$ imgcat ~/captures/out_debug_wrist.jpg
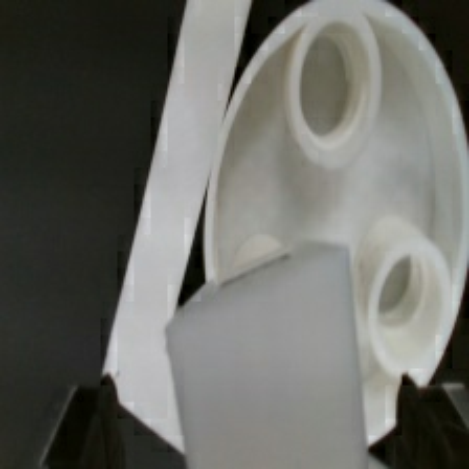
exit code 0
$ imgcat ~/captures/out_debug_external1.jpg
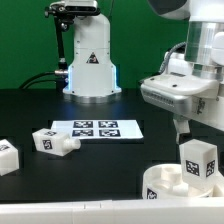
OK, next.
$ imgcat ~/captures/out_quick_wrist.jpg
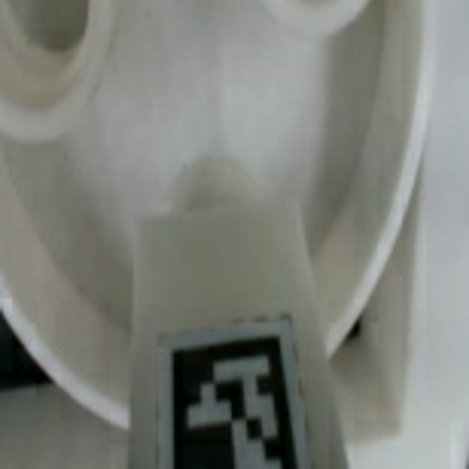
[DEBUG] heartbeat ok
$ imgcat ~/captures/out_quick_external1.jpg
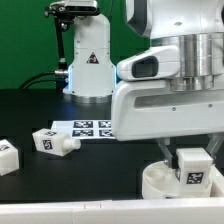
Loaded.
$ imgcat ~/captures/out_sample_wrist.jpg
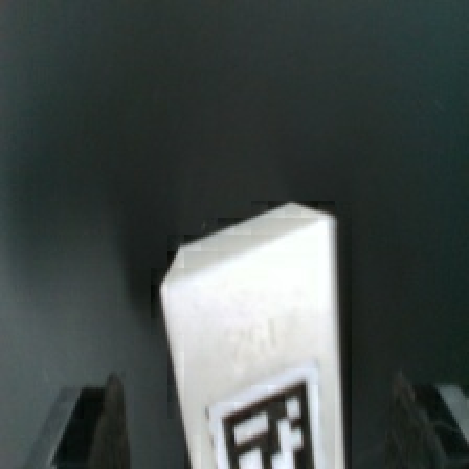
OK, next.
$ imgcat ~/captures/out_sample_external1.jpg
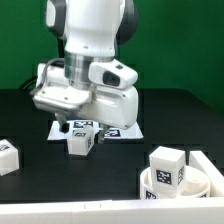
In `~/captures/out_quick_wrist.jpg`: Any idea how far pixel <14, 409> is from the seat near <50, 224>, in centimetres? 3.7cm
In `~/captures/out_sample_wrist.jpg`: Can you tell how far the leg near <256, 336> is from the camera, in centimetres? 7.1cm
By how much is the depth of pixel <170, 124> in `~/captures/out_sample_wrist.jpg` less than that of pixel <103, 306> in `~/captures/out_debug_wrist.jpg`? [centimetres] 6.9cm
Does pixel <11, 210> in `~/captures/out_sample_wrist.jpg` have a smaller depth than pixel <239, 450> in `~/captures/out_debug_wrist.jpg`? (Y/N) N
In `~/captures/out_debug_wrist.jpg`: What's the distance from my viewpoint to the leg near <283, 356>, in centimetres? 6.4cm
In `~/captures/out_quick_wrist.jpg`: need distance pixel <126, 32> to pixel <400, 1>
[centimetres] 6.4cm
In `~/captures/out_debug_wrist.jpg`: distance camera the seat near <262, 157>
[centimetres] 14.4cm
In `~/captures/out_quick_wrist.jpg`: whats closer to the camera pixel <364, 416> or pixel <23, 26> pixel <23, 26>
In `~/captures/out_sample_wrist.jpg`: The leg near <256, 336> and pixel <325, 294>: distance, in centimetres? 1.6cm
